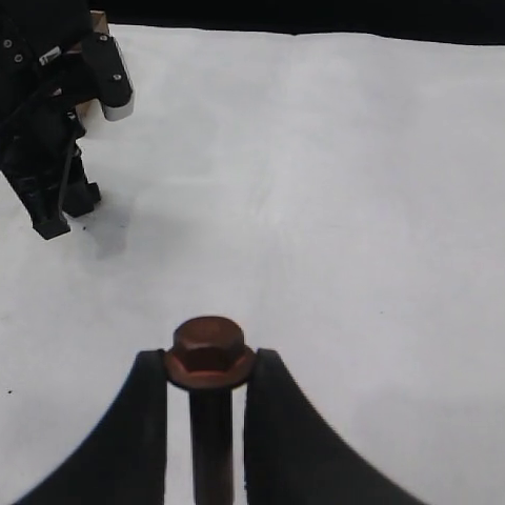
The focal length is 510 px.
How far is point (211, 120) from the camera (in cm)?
54.9
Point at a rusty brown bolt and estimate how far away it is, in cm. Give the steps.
Position in the image: (209, 357)
Opposite edges: (166, 353), (254, 353)
Span in pixels = 254 - 166 = 88 px
Actual span ≈ 1.8 cm
Distance = focal length * actual span / span in pixels = 510 * 1.8 / 88 = 10.4 cm
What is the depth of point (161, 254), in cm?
44.6
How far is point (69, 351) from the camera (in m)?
0.39
